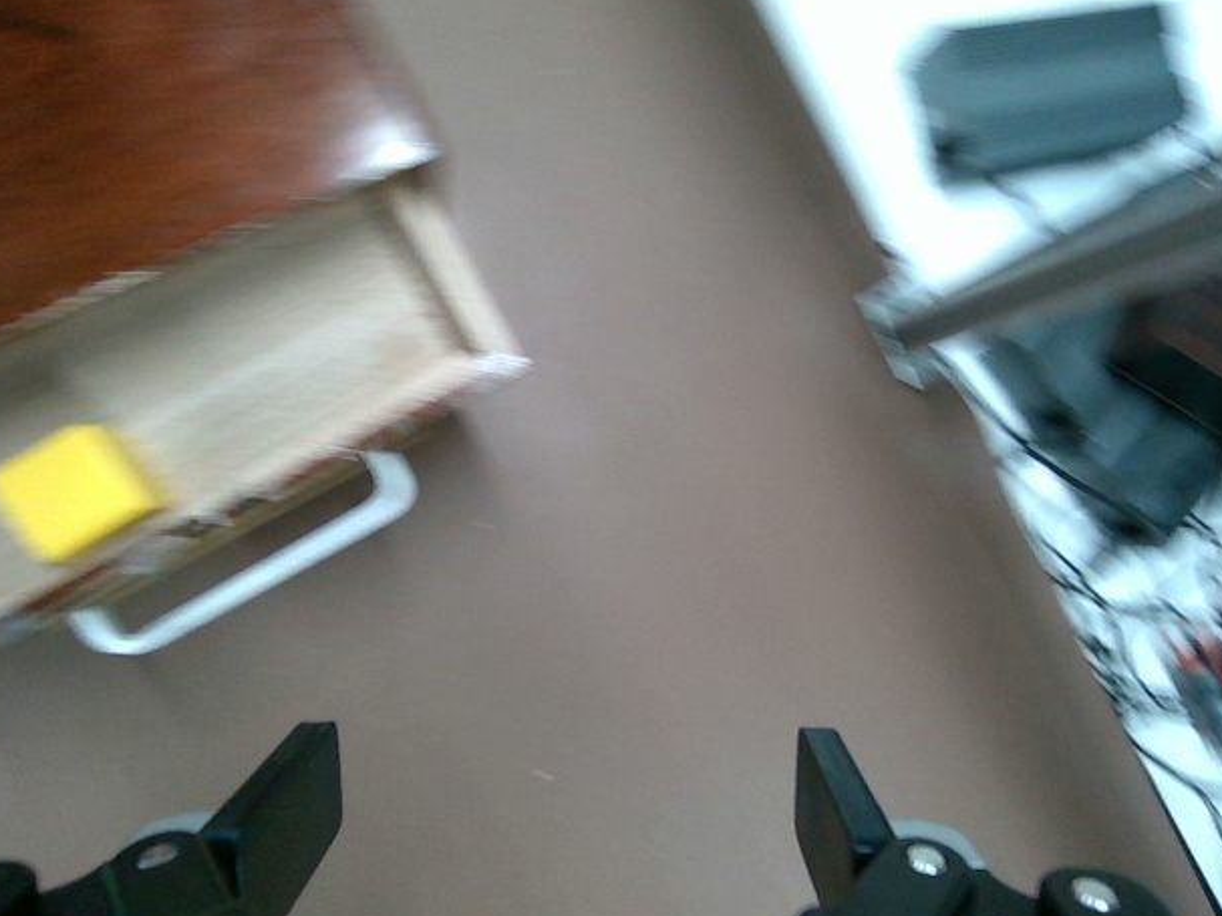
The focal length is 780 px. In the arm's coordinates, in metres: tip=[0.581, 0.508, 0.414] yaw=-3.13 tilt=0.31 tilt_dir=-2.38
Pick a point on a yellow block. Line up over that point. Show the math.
Yellow block: at (73, 490)
Spot straight below the gripper: (476, 601)
Gap right in the picture ≈ -0.194 m
Gap up in the picture ≈ 0.070 m
Picture right, in the arm's axes = (cos(yaw), sin(yaw)) = (cos(-3.13), sin(-3.13)) = (-1.000, -0.012)
Picture up, in the arm's axes = (-sin(yaw), cos(yaw)) = (0.012, -1.000)
Move = gap right × picture right + gap up × picture up = -0.194 × (-1.000, -0.012) + 0.070 × (0.012, -1.000) = (0.195, -0.068) m
Goal = tip + move = (0.581, 0.508) + (0.195, -0.068) = (0.776, 0.440) m
Length of the move = √(0.195² + (-0.068)²) = 0.207 m
Lined up before the move (within 0.02 m)? 0.207 ≥ 0.02, so no
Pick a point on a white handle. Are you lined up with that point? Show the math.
White handle: at (391, 500)
Spot straight below the gripper: (476, 601)
Gap right in the picture ≈ -0.059 m
Gap up in the picture ≈ 0.074 m
Picture right, in the arm's axes = (cos(yaw), sin(yaw)) = (cos(-3.13), sin(-3.13)) = (-1.000, -0.012)
Picture up, in the arm's axes = (-sin(yaw), cos(yaw)) = (0.012, -1.000)
Move = gap right × picture right + gap up × picture up = -0.059 × (-1.000, -0.012) + 0.074 × (0.012, -1.000) = (0.060, -0.073) m
Goal = tip + move = (0.581, 0.508) + (0.060, -0.073) = (0.641, 0.435) m
Length of the move = √(0.060² + (-0.073)²) = 0.094 m
Lined up (within 0.02 m)? 0.094 ≥ 0.02, so no
